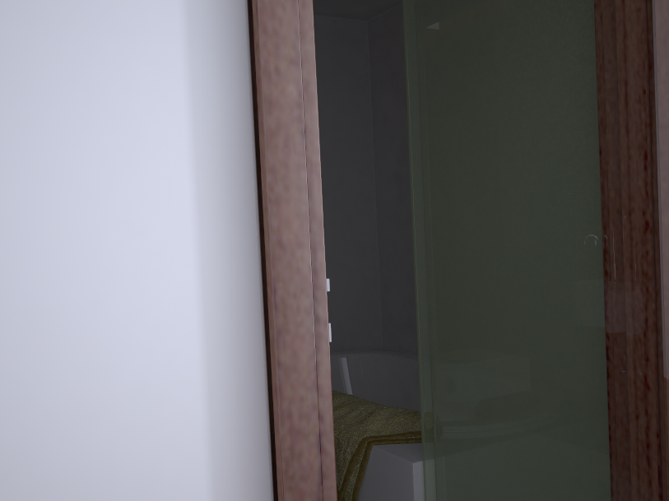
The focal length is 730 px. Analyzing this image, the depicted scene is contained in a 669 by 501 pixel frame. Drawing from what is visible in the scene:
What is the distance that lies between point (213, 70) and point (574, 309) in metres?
1.08

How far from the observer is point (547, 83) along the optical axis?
1698mm

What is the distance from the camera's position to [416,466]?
218 centimetres

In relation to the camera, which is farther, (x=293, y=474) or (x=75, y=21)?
(x=293, y=474)

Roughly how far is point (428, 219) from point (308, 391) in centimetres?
125

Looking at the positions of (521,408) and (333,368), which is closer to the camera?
(521,408)

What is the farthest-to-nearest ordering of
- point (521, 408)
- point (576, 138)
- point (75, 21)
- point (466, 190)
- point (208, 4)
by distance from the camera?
point (466, 190)
point (521, 408)
point (576, 138)
point (208, 4)
point (75, 21)

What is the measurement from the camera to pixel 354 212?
4126 millimetres

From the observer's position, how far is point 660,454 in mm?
1348

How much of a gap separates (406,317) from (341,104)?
1243 mm

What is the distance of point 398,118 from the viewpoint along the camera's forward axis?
394cm

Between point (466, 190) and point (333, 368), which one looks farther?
point (333, 368)

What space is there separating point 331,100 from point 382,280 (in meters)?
1.05

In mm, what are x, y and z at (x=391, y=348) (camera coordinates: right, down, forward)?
(323, 557, 4141)

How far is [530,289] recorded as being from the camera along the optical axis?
5.86 ft

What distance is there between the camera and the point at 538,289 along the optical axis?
1763mm

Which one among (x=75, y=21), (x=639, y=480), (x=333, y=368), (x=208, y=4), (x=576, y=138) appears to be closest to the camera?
(x=75, y=21)

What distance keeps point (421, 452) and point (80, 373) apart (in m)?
1.60

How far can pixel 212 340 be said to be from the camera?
3.08ft

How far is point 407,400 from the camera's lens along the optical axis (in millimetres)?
3659

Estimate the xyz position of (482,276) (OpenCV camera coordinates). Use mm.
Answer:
(394, 70, 1938)

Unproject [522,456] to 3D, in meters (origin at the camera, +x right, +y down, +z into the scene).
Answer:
(0.48, 0.52, 1.84)

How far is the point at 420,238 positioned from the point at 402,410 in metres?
0.71
